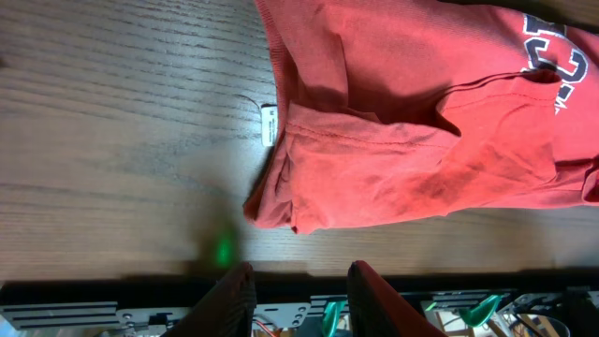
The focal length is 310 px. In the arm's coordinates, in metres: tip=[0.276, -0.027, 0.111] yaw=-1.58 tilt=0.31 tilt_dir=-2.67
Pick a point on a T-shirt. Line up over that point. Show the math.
T-shirt: pixel (437, 93)
Where the gripper would land: (271, 90)
Error right in the picture ≈ 0.101 m
Error up in the picture ≈ 0.000 m
Picture right, in the arm's axes = (cos(yaw), sin(yaw)) = (cos(-1.58), sin(-1.58)) = (-0.009, -1.000)
Picture up, in the arm's axes = (-sin(yaw), cos(yaw)) = (1.000, -0.009)
Move = error right × picture right + error up × picture up = 0.101 × (-0.009, -1.000) + 0.000 × (1.000, -0.009) = (-0.001, -0.101) m
New position = tip + move = (0.276, -0.027) + (-0.001, -0.101) = (0.275, -0.128) m
Distance to move = √((-0.001)² + (-0.101)²) = 0.101 m
Already lined up (within 0.02 m)? 0.101 ≥ 0.02, so no
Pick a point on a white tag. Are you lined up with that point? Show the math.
White tag: pixel (269, 111)
Where the gripper would land: (271, 90)
Error right in the picture ≈ -0.002 m
Error up in the picture ≈ -0.015 m
Picture right, in the arm's axes = (cos(yaw), sin(yaw)) = (cos(-1.58), sin(-1.58)) = (-0.009, -1.000)
Picture up, in the arm's axes = (-sin(yaw), cos(yaw)) = (1.000, -0.009)
Move = error right × picture right + error up × picture up = -0.002 × (-0.009, -1.000) + (-0.015) × (1.000, -0.009) = (-0.015, 0.002) m
New position = tip + move = (0.276, -0.027) + (-0.015, 0.002) = (0.261, -0.025) m
Distance to move = √((-0.015)² + 0.002²) = 0.015 m
Lined up (within 0.02 m)? 0.015 < 0.02, so yes
